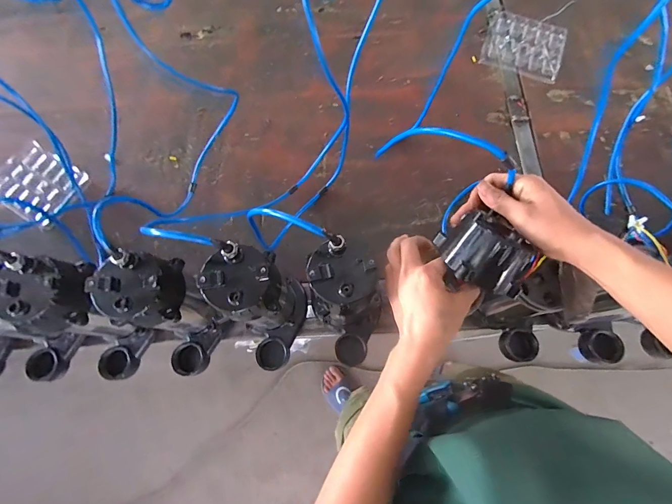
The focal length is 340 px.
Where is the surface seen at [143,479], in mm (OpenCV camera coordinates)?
(-749, 887, 1330)

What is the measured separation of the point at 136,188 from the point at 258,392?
963 millimetres

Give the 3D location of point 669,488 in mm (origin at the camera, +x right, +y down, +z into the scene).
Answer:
(269, 191, 276)

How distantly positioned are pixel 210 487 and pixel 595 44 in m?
1.826

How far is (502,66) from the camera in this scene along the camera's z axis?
77.6 cm

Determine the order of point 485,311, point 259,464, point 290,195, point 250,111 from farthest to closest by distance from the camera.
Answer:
1. point 259,464
2. point 250,111
3. point 290,195
4. point 485,311

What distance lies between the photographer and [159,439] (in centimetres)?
133.5

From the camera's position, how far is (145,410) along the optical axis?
4.400 feet

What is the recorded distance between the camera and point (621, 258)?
1.109ft

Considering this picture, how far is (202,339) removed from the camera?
0.593 m

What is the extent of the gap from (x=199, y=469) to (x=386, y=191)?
128.8cm

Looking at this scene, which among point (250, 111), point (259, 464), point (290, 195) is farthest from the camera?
point (259, 464)

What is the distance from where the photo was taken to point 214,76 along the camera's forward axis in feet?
2.633

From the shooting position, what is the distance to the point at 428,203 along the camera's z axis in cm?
68.9

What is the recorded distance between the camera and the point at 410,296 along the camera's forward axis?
39.5 centimetres

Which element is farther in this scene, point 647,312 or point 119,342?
point 119,342

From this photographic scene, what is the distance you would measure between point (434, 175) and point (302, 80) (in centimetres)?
38.0

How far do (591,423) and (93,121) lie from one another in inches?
42.57

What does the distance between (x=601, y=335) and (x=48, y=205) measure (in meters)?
1.077

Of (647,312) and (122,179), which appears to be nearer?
(647,312)

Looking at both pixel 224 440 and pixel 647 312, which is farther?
pixel 224 440

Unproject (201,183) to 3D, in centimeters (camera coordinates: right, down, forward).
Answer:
(-28.2, -14.3, 71.4)

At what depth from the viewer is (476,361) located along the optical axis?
1305mm
